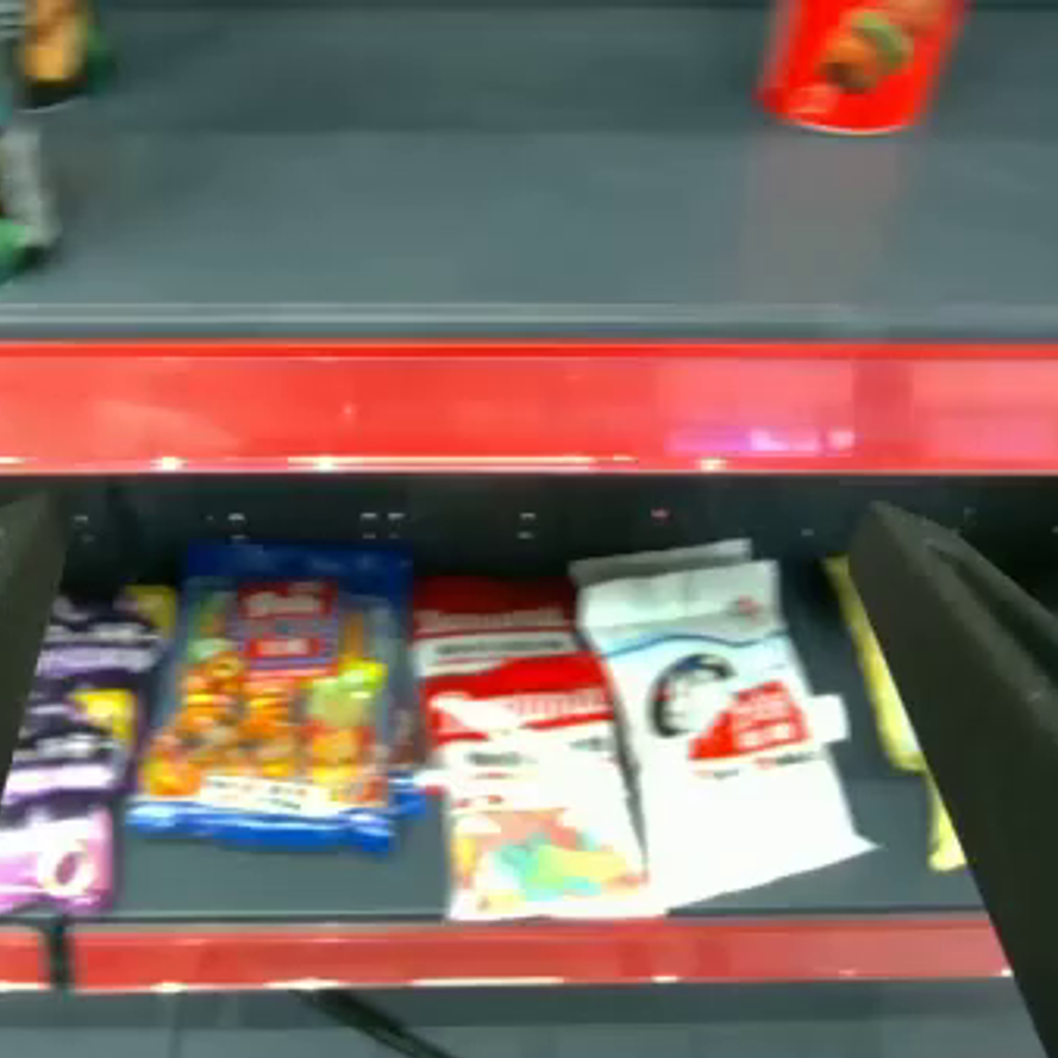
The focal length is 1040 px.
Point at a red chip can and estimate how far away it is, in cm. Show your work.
Location: (821, 92)
Opposite edges: (765, 67), (940, 67)
Span in pixels = 940 − 765 = 175 px
True span ≈ 6.4 cm
Distance = focal length × true span ÷ span in pixels = 1040 × 6.4 ÷ 175 = 38.0 cm
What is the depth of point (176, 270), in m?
0.326
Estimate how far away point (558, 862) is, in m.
0.616
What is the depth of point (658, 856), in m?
0.623
